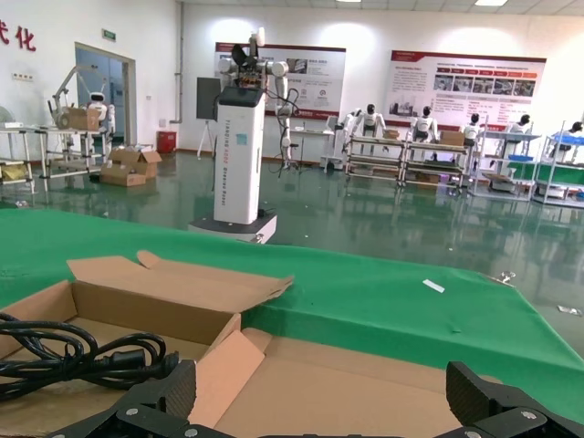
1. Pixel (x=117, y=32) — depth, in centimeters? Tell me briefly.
The estimated depth of pixel (x=117, y=32) from the camera is 555.5 cm.
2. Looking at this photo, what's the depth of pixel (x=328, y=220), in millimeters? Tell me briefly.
In this image, the depth of pixel (x=328, y=220) is roughly 3845 mm.
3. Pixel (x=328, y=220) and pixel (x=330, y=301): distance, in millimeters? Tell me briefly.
From pixel (x=328, y=220) to pixel (x=330, y=301) it is 3281 mm.
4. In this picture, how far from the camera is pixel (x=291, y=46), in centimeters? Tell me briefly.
Pixel (x=291, y=46) is at a depth of 627.1 cm.
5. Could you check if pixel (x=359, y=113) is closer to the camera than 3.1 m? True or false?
false
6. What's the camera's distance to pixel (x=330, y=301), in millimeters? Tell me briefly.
In this image, the depth of pixel (x=330, y=301) is roughly 581 mm.
